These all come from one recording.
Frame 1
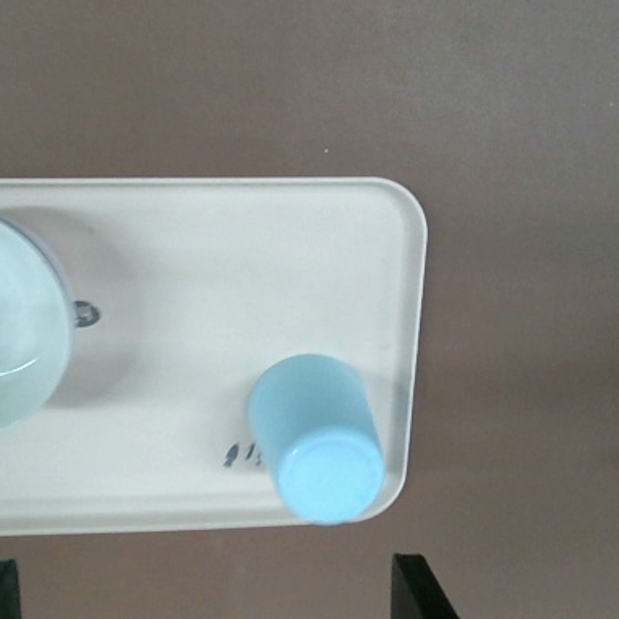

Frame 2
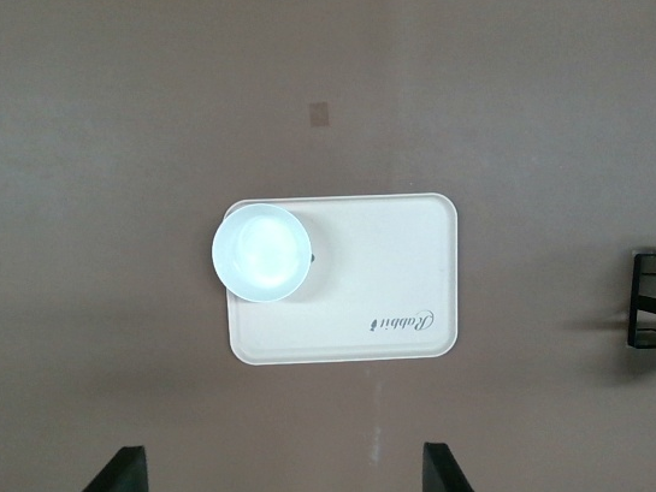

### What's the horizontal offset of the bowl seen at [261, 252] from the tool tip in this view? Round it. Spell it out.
Left six centimetres

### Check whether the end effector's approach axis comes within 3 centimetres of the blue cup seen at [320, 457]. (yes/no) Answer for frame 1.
No

